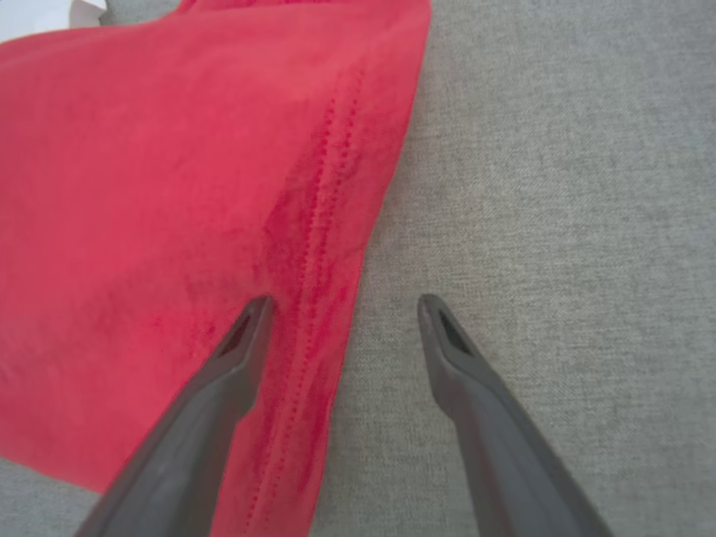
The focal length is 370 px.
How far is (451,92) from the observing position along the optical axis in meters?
0.131

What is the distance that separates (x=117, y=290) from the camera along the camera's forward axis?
4.65 inches

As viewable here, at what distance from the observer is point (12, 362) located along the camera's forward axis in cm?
12.6

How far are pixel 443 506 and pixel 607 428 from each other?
0.170 ft

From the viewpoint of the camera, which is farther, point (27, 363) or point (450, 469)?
point (27, 363)

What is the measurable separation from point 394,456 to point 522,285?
0.065 meters

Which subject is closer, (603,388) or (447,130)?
(603,388)

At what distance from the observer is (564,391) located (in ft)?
0.332

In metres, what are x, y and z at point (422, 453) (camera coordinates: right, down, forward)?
(0.019, 0.055, 0.104)

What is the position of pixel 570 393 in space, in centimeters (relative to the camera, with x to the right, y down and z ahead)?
(6.2, 3.6, 10.1)

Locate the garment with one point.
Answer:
(103, 209)

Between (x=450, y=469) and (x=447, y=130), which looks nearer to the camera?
(x=450, y=469)

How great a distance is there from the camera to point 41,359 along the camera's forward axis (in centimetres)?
12.5

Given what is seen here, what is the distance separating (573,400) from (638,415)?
18 millimetres

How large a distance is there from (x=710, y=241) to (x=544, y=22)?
9.3cm

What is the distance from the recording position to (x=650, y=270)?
0.105 m

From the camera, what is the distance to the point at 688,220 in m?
0.107

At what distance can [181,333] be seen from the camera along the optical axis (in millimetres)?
121
